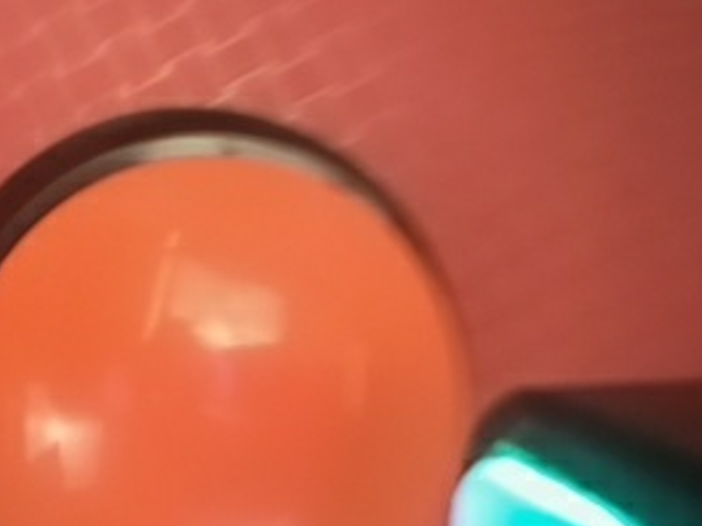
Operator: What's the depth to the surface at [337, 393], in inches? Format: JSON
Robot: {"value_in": 4.8}
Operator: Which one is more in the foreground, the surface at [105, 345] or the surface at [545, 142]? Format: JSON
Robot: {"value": "surface at [105, 345]"}
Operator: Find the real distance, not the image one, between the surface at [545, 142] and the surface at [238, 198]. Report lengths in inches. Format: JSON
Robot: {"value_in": 2.8}
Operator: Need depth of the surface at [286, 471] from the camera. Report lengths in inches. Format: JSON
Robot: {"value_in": 4.8}
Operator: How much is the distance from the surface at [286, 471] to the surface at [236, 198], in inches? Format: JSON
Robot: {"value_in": 1.5}
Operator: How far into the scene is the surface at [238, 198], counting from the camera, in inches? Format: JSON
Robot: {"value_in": 4.6}
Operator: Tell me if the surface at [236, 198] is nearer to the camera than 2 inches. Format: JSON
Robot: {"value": false}
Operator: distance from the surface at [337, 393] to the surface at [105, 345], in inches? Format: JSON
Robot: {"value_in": 1.3}
